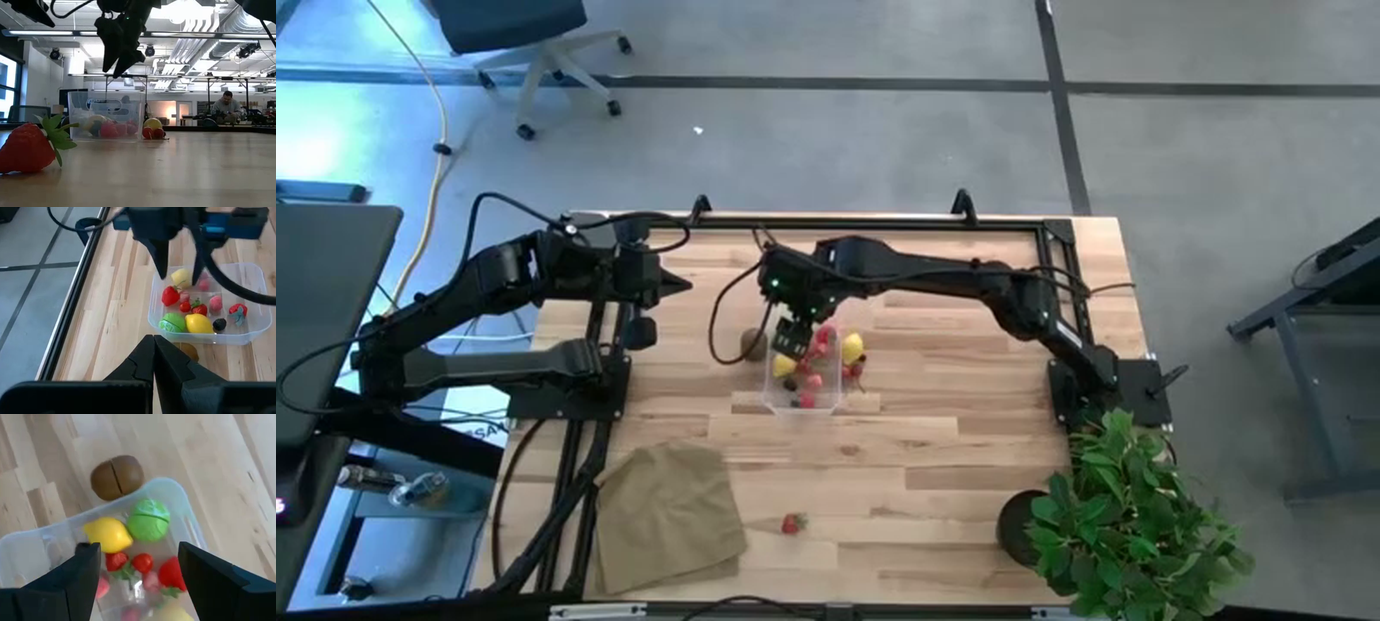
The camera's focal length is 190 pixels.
Based on this photo, what's the distance between the lemon near (x=108, y=534) and the kiwi near (x=116, y=476) in cm? Format: JSON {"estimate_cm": 6.8}
Based on this photo, what's the distance between the green ball near (x=149, y=519) and pixel (x=118, y=575) in cm? Format: JSON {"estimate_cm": 8.3}
Based on this photo, what's the distance between pixel (x=75, y=509) and pixel (x=136, y=544) in cm? Format: JSON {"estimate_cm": 9.6}
Based on this photo, what's the distance between pixel (x=165, y=440) and pixel (x=102, y=476) in cm? Format: JSON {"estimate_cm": 10.7}
Based on this photo, what's the distance between pixel (x=208, y=613) and pixel (x=78, y=435) in cm? Format: JSON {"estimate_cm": 26.4}
I want the one farther from the camera, the green ball near (x=149, y=519) or pixel (x=75, y=509). Format: JSON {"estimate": "pixel (x=75, y=509)"}
